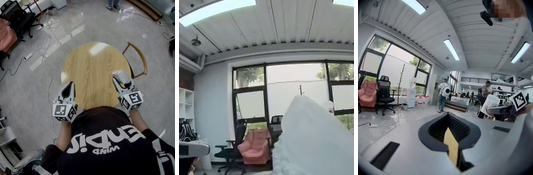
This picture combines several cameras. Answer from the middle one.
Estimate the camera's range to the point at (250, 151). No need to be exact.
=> Roughly 87 in.
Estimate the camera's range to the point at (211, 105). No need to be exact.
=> Roughly 122 in.
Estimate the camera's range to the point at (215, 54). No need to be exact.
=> Roughly 133 in.
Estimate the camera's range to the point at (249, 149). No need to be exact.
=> Roughly 90 in.
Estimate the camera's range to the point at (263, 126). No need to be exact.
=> Roughly 115 in.
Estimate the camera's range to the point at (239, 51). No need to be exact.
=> Roughly 125 in.
